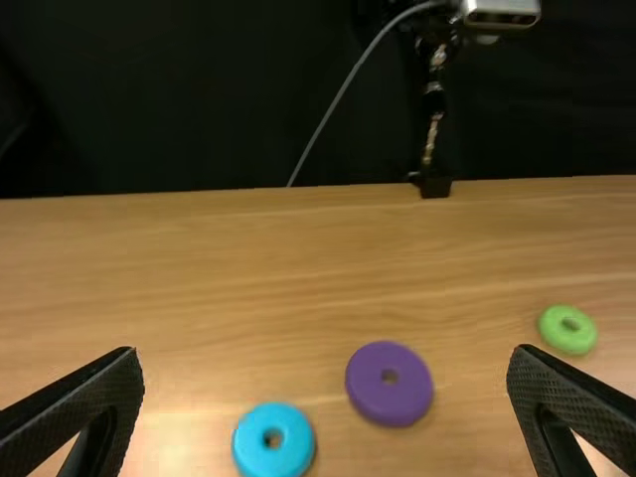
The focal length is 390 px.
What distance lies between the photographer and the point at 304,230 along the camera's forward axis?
20.71 inches

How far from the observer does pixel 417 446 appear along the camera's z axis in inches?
12.27

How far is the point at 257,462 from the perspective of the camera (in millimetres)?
280

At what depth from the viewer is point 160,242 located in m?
0.494

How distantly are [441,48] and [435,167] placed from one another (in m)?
0.198

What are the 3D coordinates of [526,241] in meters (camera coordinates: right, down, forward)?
(0.278, 0.007, 0.525)

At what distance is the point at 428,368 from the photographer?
369mm

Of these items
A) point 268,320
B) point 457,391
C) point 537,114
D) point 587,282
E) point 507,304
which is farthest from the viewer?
point 537,114

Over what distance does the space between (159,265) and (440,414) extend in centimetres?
34.4

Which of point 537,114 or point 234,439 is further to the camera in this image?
point 537,114

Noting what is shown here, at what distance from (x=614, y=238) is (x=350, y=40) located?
0.485 meters

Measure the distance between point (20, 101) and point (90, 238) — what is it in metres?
0.262

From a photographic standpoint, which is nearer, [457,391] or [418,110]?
[457,391]

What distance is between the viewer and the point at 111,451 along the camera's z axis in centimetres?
7.0

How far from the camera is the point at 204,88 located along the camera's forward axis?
61.3cm

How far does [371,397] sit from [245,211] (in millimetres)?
323

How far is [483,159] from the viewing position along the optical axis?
2.534 ft

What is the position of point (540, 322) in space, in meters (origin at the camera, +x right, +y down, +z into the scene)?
(0.227, 0.089, 0.400)

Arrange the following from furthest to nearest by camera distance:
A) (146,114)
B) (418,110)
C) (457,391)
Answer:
(418,110) → (146,114) → (457,391)

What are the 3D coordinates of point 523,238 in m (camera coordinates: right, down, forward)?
(0.277, 0.002, 0.531)

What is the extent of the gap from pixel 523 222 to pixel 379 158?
27.2 cm

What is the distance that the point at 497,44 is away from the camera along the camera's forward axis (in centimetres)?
64.8
